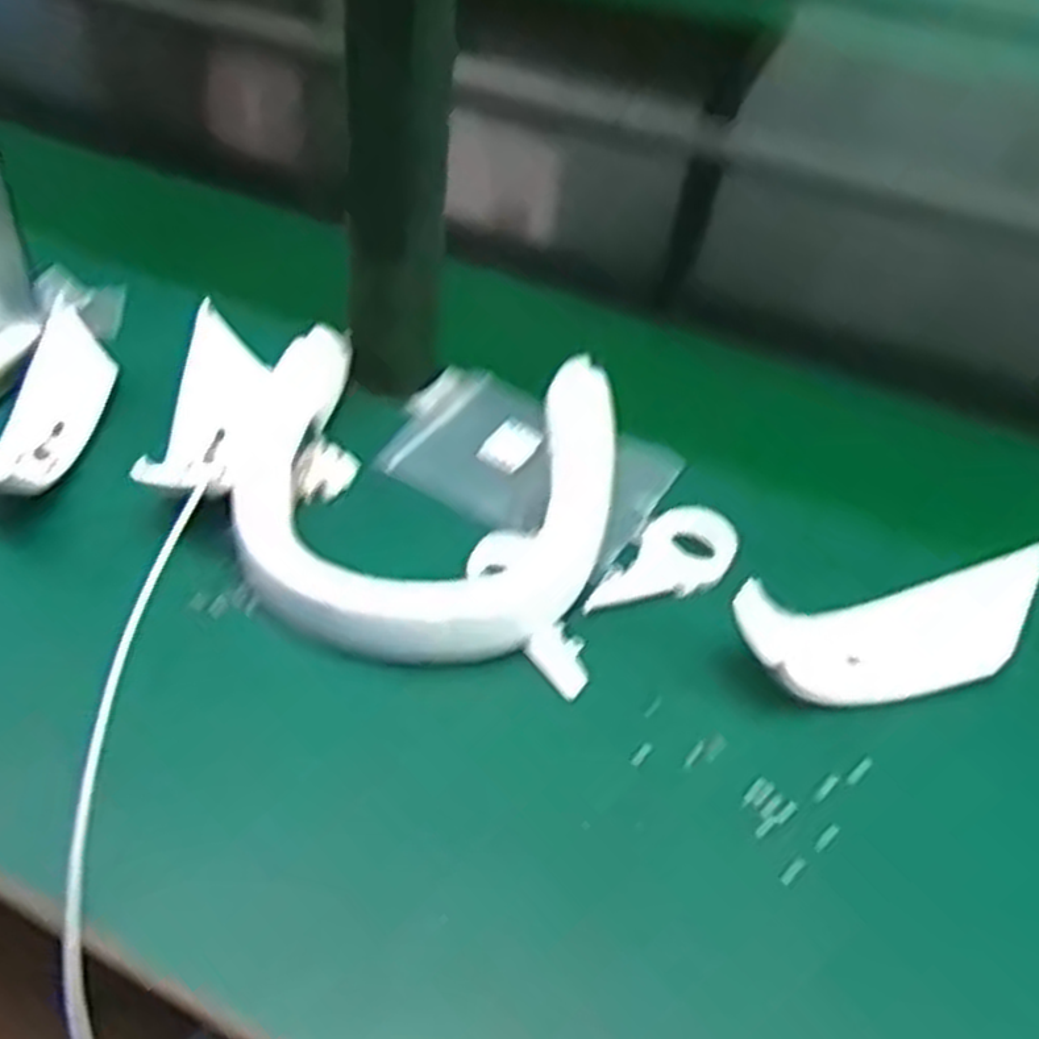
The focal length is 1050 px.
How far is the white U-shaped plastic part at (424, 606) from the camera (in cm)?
55.3
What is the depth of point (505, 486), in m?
0.599
